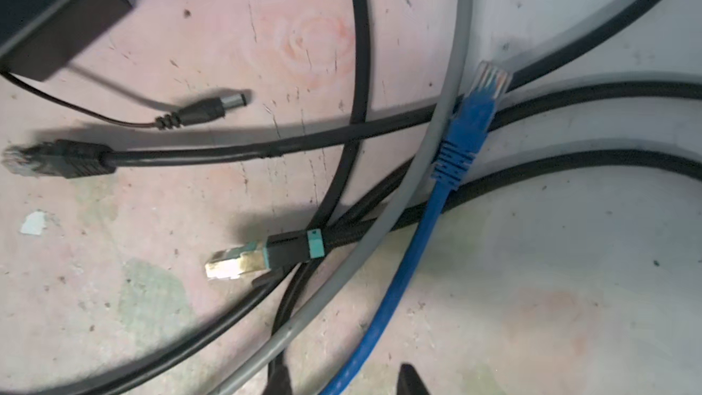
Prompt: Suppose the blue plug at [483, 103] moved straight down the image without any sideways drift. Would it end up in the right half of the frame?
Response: Yes.

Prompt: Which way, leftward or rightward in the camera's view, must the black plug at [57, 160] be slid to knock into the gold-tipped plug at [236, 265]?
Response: Rightward.

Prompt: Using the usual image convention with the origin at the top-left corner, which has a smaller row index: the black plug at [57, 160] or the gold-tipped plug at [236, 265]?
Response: The black plug.

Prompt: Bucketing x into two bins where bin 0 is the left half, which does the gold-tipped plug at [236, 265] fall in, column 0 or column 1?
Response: Column 0.

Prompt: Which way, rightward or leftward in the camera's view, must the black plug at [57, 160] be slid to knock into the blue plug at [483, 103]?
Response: Rightward.

